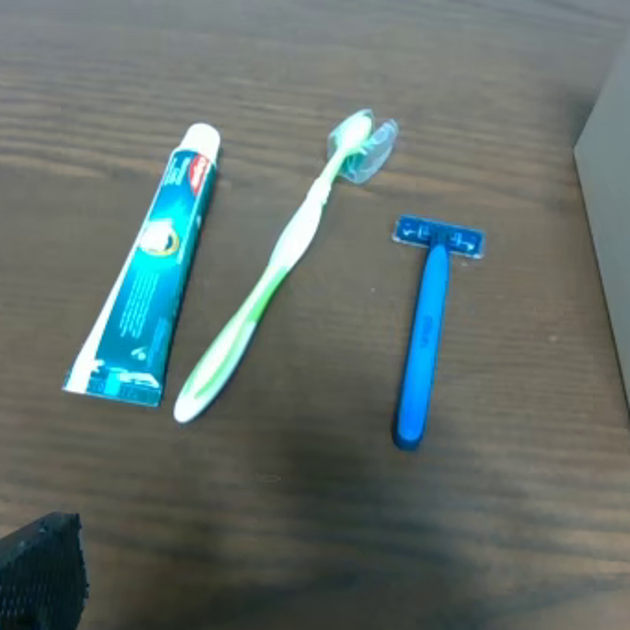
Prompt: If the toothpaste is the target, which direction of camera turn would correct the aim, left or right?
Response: left

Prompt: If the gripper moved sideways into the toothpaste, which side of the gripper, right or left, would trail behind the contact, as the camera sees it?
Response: right

